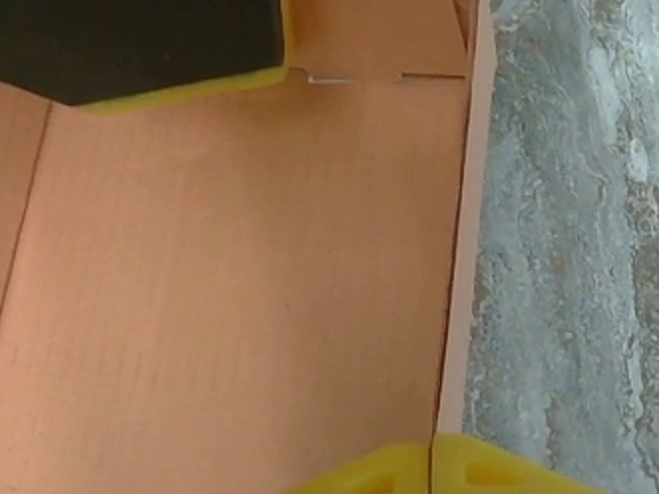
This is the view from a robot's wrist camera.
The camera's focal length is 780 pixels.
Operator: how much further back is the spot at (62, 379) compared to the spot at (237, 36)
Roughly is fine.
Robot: roughly 5 cm
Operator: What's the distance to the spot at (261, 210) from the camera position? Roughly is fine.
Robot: roughly 15 cm
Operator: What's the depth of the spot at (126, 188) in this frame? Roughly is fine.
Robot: roughly 16 cm
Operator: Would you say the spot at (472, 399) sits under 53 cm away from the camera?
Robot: yes
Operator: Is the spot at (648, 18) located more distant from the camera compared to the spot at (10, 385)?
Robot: yes
